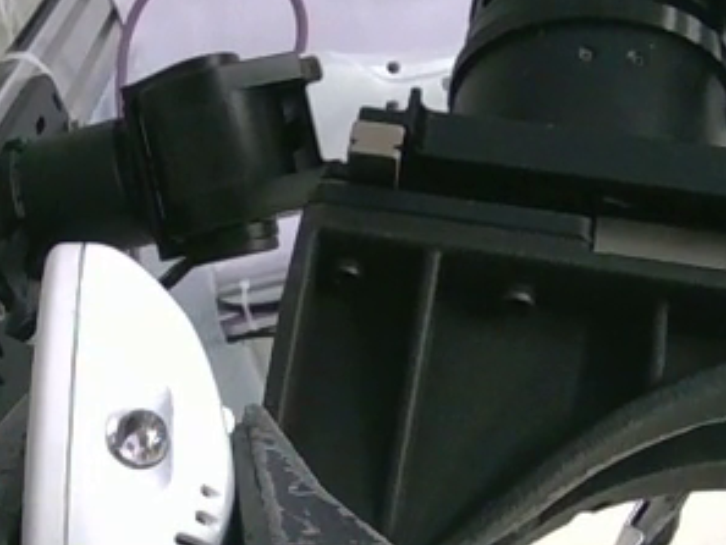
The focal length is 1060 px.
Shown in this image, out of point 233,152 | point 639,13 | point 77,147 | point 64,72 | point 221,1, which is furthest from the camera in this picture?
point 221,1

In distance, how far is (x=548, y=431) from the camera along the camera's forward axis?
183 mm

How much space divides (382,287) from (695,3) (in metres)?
0.090

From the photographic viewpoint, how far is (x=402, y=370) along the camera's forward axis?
0.600ft

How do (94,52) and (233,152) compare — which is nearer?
(233,152)

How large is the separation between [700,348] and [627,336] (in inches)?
0.46

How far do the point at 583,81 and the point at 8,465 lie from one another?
0.140 meters

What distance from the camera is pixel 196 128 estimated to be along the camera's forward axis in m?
0.445

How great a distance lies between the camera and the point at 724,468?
216mm

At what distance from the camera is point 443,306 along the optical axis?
188 mm

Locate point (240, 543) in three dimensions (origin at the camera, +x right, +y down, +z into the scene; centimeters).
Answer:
(-1.3, 2.8, 10.7)

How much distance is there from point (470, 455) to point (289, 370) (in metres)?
0.033

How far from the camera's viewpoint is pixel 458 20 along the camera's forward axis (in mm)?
755

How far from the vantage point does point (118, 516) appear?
0.089 m

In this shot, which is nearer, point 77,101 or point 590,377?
point 590,377

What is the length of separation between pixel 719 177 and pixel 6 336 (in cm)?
33.9

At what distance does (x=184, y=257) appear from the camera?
0.469 metres

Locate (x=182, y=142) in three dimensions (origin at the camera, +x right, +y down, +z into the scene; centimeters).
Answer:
(-7.8, -5.5, 44.6)

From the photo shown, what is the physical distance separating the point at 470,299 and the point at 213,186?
273 mm

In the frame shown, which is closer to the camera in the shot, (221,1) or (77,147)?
(77,147)

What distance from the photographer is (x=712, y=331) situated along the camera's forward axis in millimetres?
186

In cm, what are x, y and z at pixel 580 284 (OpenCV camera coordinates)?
(3.6, 0.2, 18.5)

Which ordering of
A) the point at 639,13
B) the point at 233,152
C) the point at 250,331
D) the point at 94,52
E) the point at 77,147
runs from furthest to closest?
the point at 250,331 → the point at 94,52 → the point at 77,147 → the point at 233,152 → the point at 639,13
